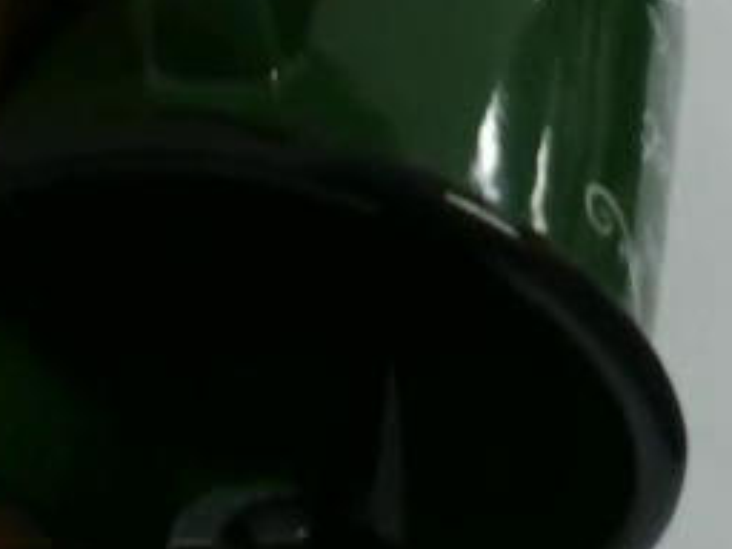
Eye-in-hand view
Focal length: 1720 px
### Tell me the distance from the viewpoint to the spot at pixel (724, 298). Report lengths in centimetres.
33.7 centimetres.

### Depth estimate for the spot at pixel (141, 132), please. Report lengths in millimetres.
160 millimetres.

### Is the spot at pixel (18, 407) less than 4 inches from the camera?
No.

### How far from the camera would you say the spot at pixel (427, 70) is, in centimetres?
16.6 centimetres.

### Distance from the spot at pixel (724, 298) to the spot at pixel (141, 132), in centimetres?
20.0 centimetres.

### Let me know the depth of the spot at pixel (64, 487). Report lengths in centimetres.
20.8 centimetres.

